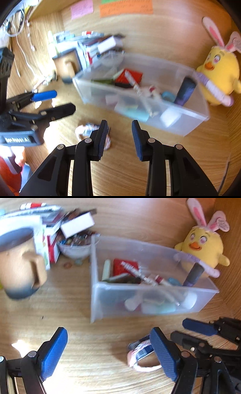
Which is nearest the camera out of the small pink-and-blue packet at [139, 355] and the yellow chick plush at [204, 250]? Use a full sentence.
Comparing the small pink-and-blue packet at [139, 355] and the yellow chick plush at [204, 250], the smaller distance from the camera belongs to the small pink-and-blue packet.
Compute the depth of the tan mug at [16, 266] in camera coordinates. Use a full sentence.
The depth at the tan mug at [16, 266] is 13.1 cm.
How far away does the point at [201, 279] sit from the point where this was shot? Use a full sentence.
The camera sees the point at [201, 279] at a depth of 25.4 cm.
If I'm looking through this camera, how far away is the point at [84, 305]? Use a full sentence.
The point at [84, 305] lies at roughly 20.7 cm from the camera.
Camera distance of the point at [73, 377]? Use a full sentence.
By my estimate, the point at [73, 377] is 12.3 cm from the camera.
